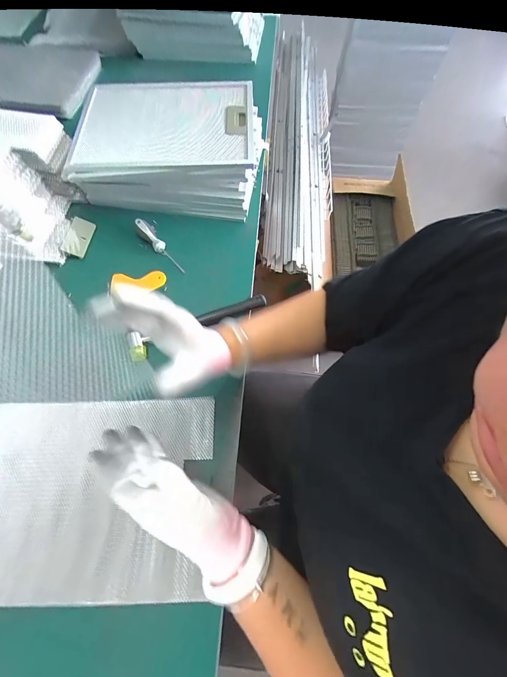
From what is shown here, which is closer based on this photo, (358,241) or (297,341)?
(297,341)

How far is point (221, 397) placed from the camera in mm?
482

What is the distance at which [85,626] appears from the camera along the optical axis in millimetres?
411

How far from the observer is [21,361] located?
597 mm

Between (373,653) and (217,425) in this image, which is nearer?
(373,653)

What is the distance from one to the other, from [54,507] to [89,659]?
0.604 feet

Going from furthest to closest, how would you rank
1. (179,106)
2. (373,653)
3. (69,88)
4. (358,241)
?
(358,241), (69,88), (179,106), (373,653)

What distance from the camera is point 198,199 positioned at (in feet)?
2.039

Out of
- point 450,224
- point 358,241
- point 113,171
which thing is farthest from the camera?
point 358,241

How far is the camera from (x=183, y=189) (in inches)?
23.71

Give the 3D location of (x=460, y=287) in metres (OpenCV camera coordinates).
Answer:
(0.149, -0.037, 0.226)

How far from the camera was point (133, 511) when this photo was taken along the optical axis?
290 mm

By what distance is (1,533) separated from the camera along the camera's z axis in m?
0.420

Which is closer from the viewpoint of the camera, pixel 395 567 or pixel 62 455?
pixel 395 567

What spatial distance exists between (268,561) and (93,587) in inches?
9.53

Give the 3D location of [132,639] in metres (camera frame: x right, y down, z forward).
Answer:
(-0.156, 0.388, 0.404)

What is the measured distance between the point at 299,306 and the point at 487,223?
23.5 centimetres

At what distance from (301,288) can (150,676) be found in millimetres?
1159

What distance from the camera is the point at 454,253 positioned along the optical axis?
237mm

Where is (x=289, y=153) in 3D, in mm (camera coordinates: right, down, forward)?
(115, -590, 999)

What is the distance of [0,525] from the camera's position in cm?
42.4

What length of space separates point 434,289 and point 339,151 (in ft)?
5.120

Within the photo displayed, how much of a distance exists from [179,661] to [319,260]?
0.983 m
